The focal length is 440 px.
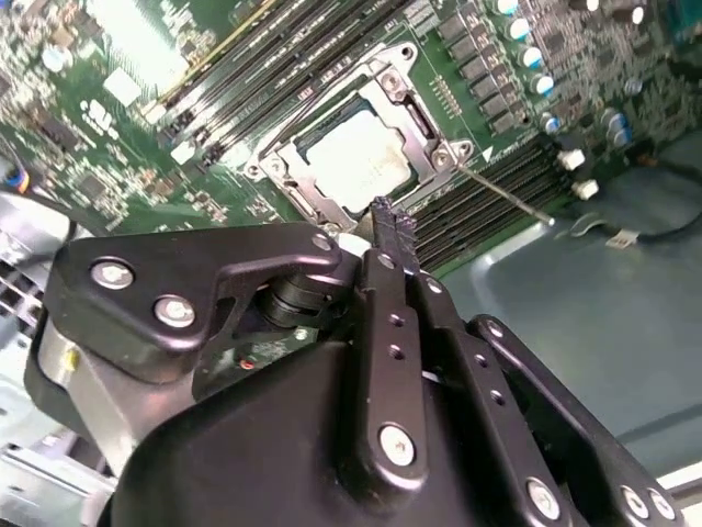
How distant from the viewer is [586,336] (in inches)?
7.24

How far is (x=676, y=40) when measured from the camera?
0.197 m

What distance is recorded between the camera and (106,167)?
0.222m

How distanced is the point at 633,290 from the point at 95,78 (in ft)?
0.847

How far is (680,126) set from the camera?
220mm

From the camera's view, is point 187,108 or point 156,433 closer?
point 156,433

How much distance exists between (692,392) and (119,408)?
0.561 feet

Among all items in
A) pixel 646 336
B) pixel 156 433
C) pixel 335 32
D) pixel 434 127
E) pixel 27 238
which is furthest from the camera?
pixel 27 238

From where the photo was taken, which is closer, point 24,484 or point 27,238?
point 24,484

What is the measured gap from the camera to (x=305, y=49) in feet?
0.634

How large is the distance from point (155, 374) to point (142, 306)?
0.036 ft

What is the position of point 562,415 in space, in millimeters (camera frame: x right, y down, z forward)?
(46, 34, 94)

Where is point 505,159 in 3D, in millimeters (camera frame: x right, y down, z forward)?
(81, -53, 225)

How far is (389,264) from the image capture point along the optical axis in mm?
118

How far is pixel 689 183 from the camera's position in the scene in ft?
0.656

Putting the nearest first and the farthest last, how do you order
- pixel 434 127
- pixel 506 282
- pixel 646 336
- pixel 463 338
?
1. pixel 463 338
2. pixel 646 336
3. pixel 434 127
4. pixel 506 282

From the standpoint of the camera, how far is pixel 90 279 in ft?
0.222

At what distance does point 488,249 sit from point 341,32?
142 millimetres

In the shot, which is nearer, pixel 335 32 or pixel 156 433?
pixel 156 433

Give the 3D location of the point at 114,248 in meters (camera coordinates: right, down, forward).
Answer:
(-0.041, -0.002, 0.076)

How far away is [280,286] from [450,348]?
4.2 cm

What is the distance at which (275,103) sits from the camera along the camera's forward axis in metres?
0.205

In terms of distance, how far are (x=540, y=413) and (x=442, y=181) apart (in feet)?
0.502
